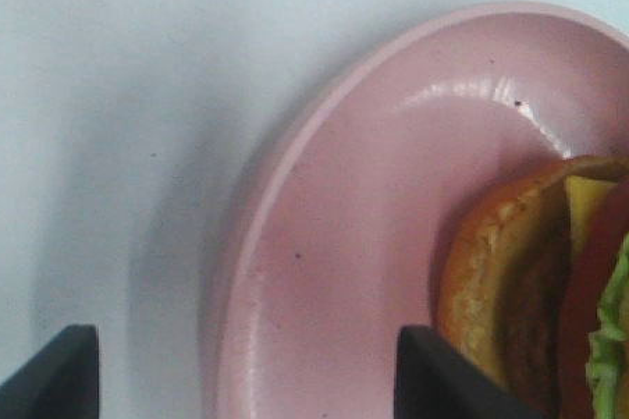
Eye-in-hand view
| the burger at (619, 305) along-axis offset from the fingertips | 0.05 metres |
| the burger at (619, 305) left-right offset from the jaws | Right: 0.09 metres |
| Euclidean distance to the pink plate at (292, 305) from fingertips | 0.07 metres |
